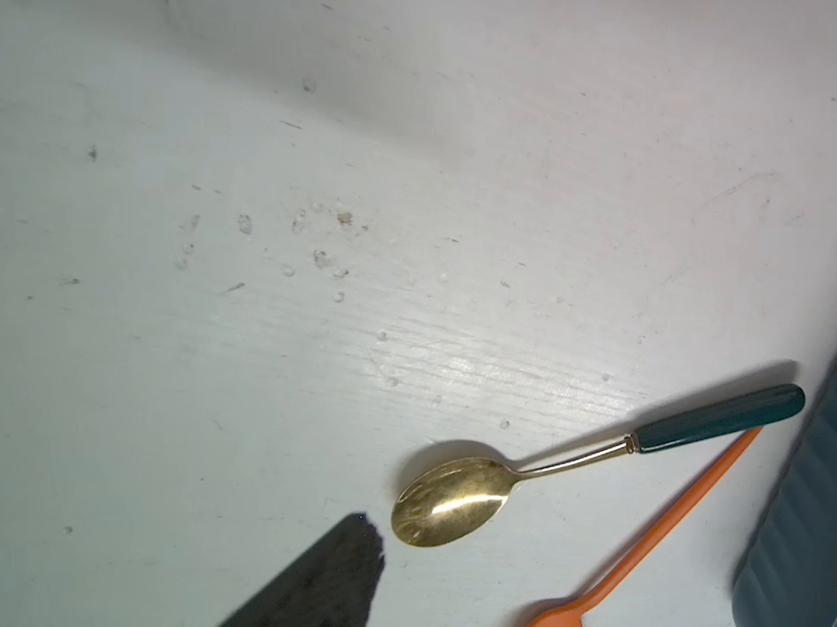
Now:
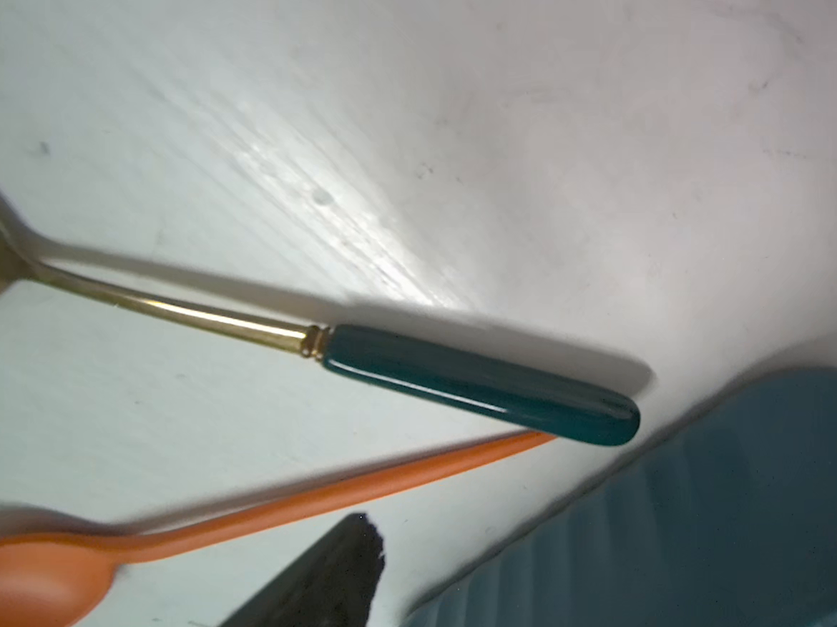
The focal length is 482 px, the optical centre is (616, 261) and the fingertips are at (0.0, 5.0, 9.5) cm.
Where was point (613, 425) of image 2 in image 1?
[791, 402]
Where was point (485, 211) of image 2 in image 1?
[674, 338]
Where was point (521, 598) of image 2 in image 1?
[797, 531]
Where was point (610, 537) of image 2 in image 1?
[825, 466]
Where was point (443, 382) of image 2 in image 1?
[696, 429]
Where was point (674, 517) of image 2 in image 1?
out of view
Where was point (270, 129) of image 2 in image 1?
[577, 363]
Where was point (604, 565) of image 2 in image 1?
[830, 480]
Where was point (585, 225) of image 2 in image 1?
[720, 314]
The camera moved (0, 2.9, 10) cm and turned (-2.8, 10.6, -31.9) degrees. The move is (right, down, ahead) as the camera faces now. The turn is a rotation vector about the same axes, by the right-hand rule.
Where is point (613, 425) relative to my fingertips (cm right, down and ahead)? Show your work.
Same point in image 1: (791, 402)
Lens distortion: small
Without the rotation = (791, 402) rotated by (2.8, -10.6, 31.9) degrees = (610, 418)
Shift in y = 418 - 425 = -7 px, too small to triangulate
Depth by eye: about 13.6 cm
Right of the camera: about -0.1 cm
Down from the camera: about 4.3 cm
From the fingertips = (right, down, depth) - fingertips = (-0.1, 4.3, 13.6) - (0.0, 5.0, 9.5) = (-0.1, -0.7, 4.1) cm
Would the fingertips close on that exact spot? no
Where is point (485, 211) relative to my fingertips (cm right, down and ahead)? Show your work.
Same point in image 1: (674, 338)
Lens distortion: small, but non-square pixels can throw off triangulation
Depth by eye: about 10.7 cm
Right of the camera = (x - centre x) * depth / focal length = (485 - 616) * 10.7 / 482 = -2.9 cm
Down from the camera = (y - centre y) * depth / focal length = (211 - 261) * 10.7 / 482 = -1.1 cm
From the fingertips = (right, down, depth) - fingertips = (-2.9, -1.1, 10.7) - (0.0, 5.0, 9.5) = (-2.9, -6.1, 1.2) cm
Would the fingertips close on that exact spot? no
